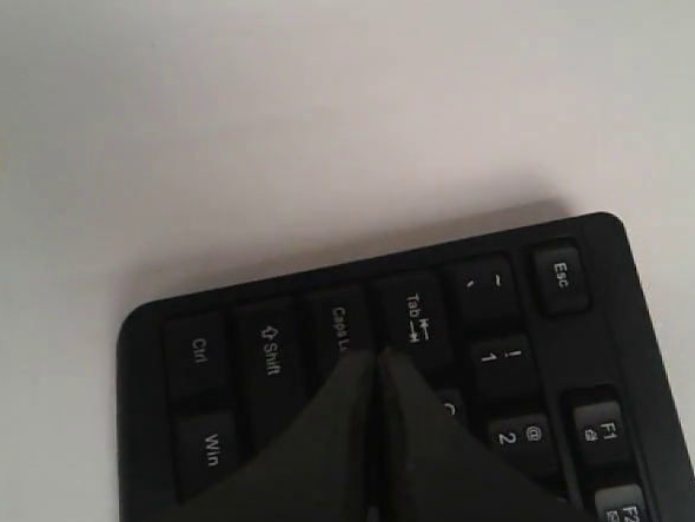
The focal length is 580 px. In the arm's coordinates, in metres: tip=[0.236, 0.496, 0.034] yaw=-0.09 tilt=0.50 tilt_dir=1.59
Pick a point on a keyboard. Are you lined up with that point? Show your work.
Keyboard: pixel (524, 323)
Spot straight below the gripper: (379, 400)
Error right in the image ≈ 0.037 m
Error up in the image ≈ 0.021 m
Image right, in the arm's axes = (cos(yaw), sin(yaw)) = (cos(-0.09), sin(-0.09)) = (0.996, -0.090)
Image up, in the arm's axes = (-sin(yaw), cos(yaw)) = (0.090, 0.996)
Move = error right · image right + error up · image up = 0.037 · (0.996, -0.090) + 0.021 · (0.090, 0.996) = (0.039, 0.018) m
Goal = tip + move = (0.236, 0.496) + (0.039, 0.018) = (0.275, 0.514) m
Length of the move = √(0.039² + 0.018²) = 0.043 m
Lined up (within 0.02 m)? 0.043 ≥ 0.02, so no
